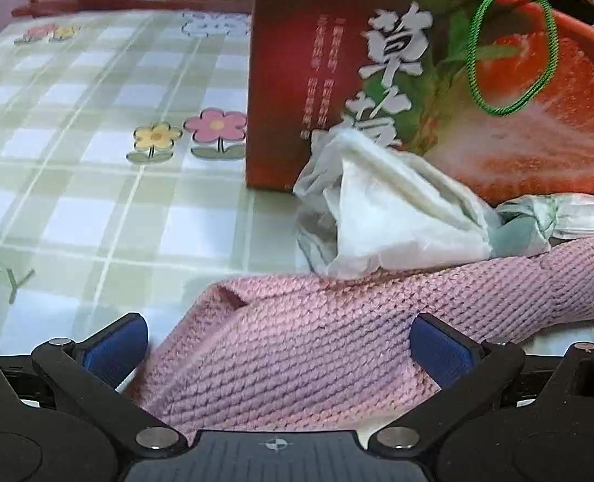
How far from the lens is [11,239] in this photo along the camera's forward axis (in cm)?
16.9

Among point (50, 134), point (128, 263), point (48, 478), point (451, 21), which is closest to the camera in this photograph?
point (48, 478)

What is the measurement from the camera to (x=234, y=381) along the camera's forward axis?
118 mm

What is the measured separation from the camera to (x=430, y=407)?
0.225 ft

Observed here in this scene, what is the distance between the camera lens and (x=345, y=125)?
0.579ft

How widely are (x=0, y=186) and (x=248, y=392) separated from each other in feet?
0.621

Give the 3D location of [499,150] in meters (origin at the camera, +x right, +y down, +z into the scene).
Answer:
(0.100, -0.043, 0.180)

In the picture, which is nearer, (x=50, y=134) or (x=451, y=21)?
(x=451, y=21)

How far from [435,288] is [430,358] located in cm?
3.7

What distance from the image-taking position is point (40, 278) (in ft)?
0.520

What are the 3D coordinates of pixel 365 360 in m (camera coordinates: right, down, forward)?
(0.023, 0.040, 0.131)

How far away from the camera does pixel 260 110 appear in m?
0.173

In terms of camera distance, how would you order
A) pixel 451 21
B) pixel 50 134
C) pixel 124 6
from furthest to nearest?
1. pixel 124 6
2. pixel 50 134
3. pixel 451 21

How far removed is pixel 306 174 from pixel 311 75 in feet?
0.146

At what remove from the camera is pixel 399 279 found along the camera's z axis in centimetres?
14.7

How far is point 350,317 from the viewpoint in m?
0.136

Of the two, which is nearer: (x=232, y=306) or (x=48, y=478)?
(x=48, y=478)

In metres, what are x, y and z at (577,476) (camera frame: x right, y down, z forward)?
(0.044, 0.038, 0.044)

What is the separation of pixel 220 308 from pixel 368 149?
0.082 metres

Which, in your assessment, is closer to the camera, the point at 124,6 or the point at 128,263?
the point at 128,263

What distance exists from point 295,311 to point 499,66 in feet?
0.431

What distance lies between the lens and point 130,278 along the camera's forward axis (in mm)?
167

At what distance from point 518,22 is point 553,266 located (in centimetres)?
10.8
